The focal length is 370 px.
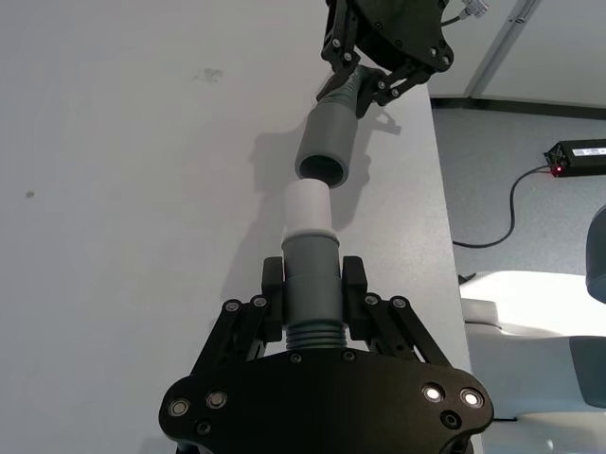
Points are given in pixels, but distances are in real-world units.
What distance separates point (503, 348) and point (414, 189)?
0.51m

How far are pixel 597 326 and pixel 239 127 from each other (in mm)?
900

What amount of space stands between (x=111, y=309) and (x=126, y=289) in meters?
0.02

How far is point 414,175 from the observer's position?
0.31 m

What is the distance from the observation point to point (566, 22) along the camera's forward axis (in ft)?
3.61

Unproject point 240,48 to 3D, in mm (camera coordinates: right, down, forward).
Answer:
(-61, -180, 372)

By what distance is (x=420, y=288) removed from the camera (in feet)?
0.92

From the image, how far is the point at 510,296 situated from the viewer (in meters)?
0.83

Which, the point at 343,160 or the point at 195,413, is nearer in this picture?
the point at 195,413

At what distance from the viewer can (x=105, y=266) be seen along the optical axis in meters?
0.27

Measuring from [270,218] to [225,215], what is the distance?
36 mm

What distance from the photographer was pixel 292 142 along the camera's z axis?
0.33 m

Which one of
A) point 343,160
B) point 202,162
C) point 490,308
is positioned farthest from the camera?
point 490,308

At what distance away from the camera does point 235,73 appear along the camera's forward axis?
1.180 ft

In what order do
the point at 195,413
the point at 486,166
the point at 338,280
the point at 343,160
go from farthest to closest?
the point at 486,166 → the point at 343,160 → the point at 338,280 → the point at 195,413

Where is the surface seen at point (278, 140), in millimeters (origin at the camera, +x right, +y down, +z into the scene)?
(-21, -78, 330)

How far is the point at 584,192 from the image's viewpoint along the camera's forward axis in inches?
53.03

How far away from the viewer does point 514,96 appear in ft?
4.55

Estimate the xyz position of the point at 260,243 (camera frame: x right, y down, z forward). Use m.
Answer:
(-0.032, 0.012, 0.293)

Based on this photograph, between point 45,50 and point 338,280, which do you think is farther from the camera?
point 45,50

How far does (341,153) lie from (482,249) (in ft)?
3.90

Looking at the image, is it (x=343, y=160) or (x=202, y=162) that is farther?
(x=202, y=162)

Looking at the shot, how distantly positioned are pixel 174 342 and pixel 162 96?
0.23 meters
